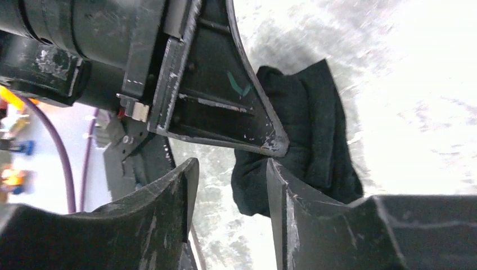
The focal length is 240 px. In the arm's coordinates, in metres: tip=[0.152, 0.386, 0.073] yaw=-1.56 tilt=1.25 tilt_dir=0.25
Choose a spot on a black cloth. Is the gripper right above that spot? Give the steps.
Black cloth: at (302, 93)
Spot straight below the gripper: (259, 170)
Gap right in the image ≈ 0.032 m
Gap up in the image ≈ 0.056 m
Image right, in the arm's axes = (cos(yaw), sin(yaw)) = (cos(-1.56), sin(-1.56)) = (0.011, -1.000)
Image up, in the arm's axes = (-sin(yaw), cos(yaw)) = (1.000, 0.011)
Move = gap right × image right + gap up × image up = 0.032 × (0.011, -1.000) + 0.056 × (1.000, 0.011) = (0.056, -0.031) m
Goal = tip + move = (0.152, 0.386) + (0.056, -0.031) = (0.208, 0.355) m
Distance to move = √(0.056² + (-0.031)²) = 0.064 m
Lined up (within 0.02 m)? 0.064 ≥ 0.02, so no
